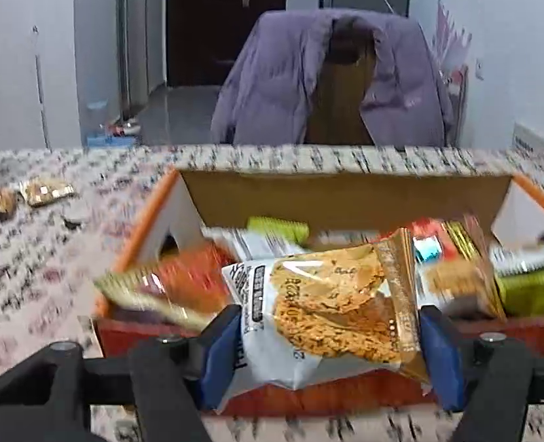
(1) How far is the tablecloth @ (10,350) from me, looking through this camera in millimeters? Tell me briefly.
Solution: Maybe 309 millimetres.
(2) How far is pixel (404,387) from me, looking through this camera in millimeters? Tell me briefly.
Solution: Maybe 251 millimetres.
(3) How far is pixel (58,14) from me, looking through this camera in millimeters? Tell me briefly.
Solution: Maybe 2380 millimetres.
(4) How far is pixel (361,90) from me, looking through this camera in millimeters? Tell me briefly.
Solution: Maybe 1201 millimetres.
